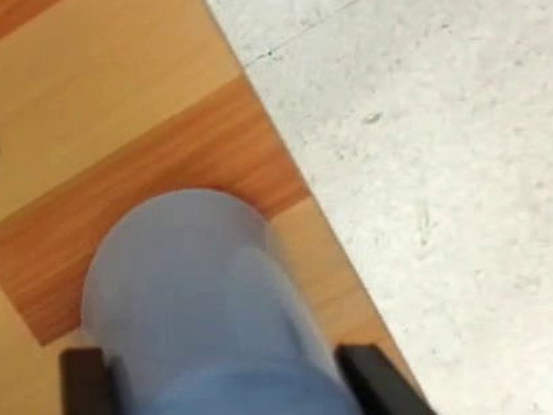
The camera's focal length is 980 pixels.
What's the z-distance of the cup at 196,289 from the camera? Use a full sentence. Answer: The cup at 196,289 has a depth from the camera of 167 mm.
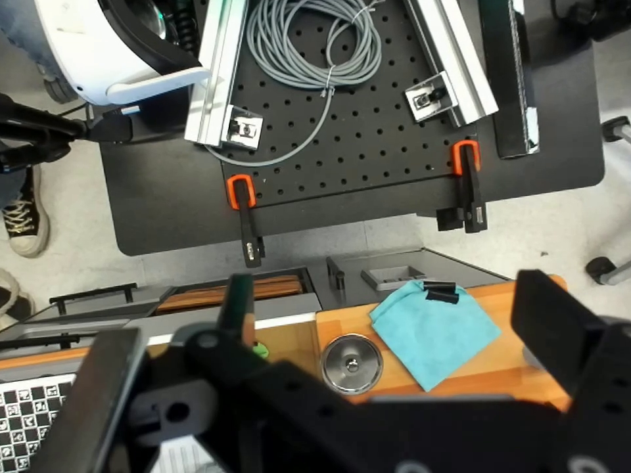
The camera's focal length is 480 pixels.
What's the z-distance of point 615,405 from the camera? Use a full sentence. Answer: Point 615,405 has a depth from the camera of 87 mm.
